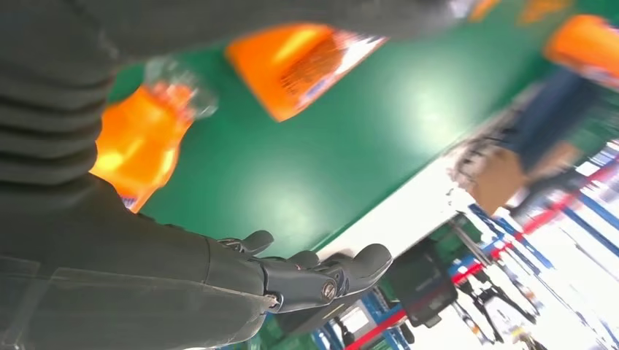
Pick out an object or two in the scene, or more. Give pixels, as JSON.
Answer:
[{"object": "green tabletop", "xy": [321, 146]}]

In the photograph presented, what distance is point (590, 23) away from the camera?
1.953 feet

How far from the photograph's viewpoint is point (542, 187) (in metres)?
0.877
